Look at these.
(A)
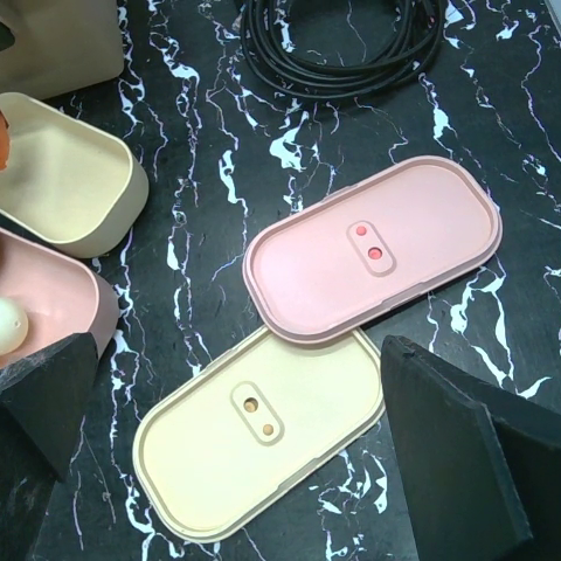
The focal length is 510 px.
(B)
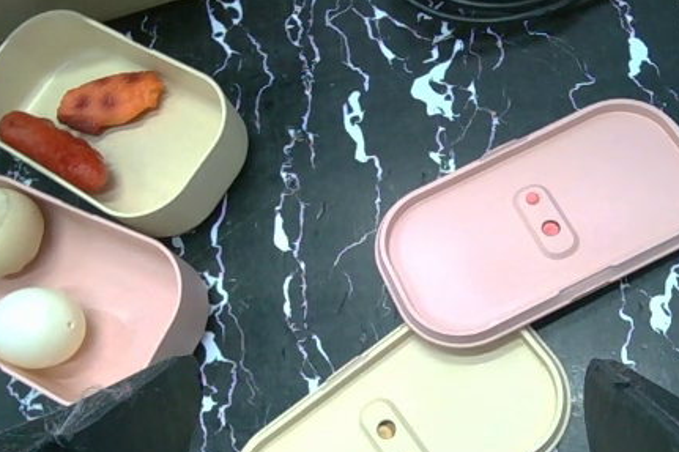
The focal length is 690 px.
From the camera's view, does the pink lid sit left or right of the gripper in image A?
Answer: right
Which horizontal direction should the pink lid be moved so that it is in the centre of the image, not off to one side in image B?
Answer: left
